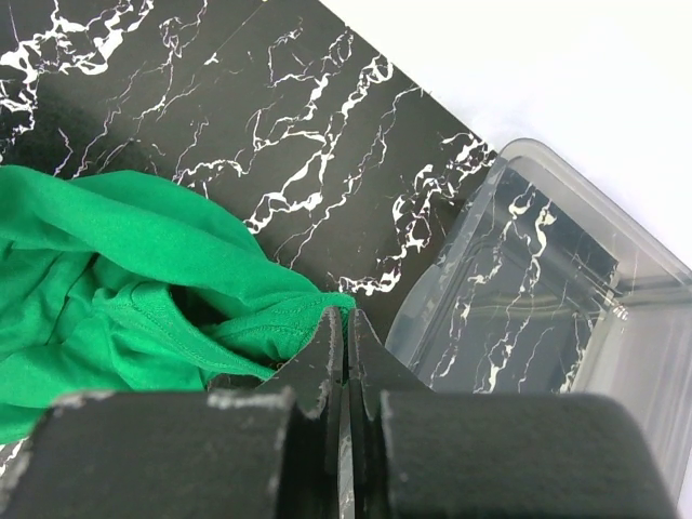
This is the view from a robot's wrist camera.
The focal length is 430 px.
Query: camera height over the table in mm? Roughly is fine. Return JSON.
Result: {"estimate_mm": 378}
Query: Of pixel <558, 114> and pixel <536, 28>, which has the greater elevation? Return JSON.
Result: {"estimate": "pixel <536, 28>"}
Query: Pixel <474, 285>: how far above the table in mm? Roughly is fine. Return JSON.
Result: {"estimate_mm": 0}
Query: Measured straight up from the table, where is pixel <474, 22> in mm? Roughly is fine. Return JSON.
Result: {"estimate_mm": 99}
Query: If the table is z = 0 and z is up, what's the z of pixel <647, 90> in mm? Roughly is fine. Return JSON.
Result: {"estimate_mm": 160}
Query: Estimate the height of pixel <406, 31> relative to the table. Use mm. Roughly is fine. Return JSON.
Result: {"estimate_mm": 43}
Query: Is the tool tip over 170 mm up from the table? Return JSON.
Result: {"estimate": true}
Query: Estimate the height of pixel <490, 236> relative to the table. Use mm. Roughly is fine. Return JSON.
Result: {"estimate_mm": 0}
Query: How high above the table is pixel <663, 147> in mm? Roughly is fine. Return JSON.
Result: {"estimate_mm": 136}
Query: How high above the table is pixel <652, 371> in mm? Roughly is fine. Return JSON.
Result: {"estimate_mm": 44}
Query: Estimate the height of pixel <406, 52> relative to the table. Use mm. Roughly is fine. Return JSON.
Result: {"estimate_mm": 22}
